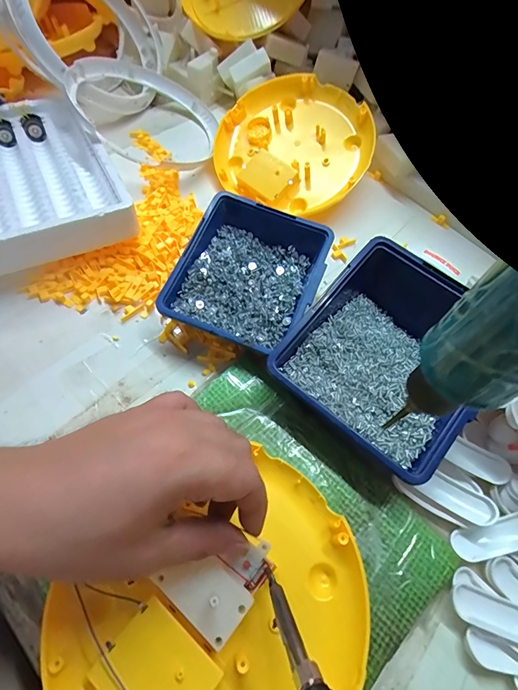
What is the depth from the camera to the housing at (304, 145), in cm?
45.9
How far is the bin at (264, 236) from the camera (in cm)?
34.8
